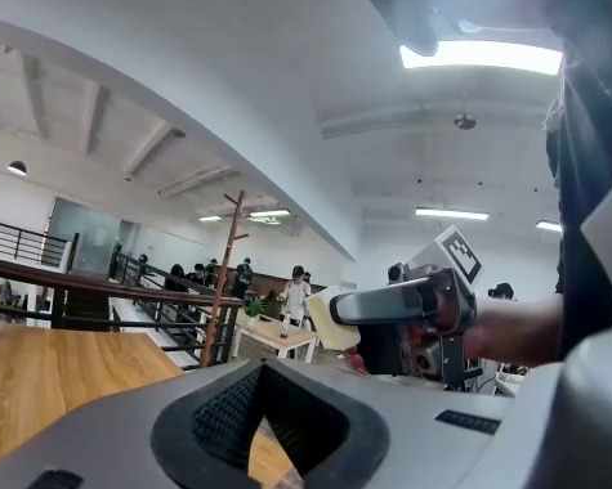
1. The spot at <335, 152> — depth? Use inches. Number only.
120.9
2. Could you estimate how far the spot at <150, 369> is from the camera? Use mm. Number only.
501
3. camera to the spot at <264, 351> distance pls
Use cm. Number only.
303.1
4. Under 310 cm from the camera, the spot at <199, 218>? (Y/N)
N
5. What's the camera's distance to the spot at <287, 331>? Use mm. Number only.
1721
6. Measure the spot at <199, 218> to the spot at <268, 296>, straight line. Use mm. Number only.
3665
